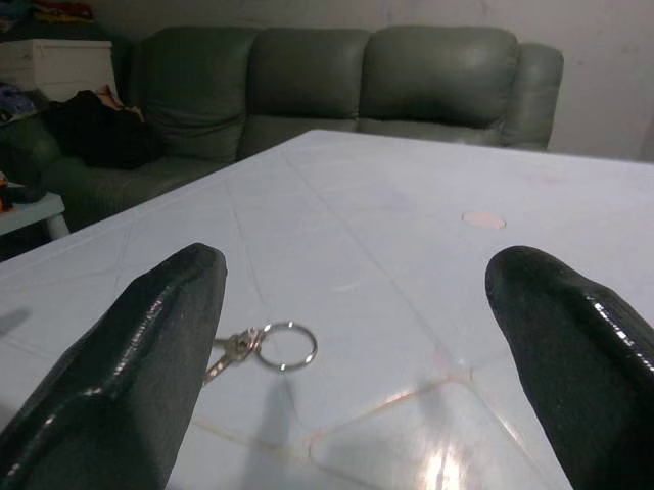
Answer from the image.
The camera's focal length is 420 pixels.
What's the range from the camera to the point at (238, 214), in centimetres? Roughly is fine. 45 cm, roughly.
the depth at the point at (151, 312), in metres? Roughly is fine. The depth is 0.07 m.
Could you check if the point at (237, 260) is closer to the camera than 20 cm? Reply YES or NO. NO
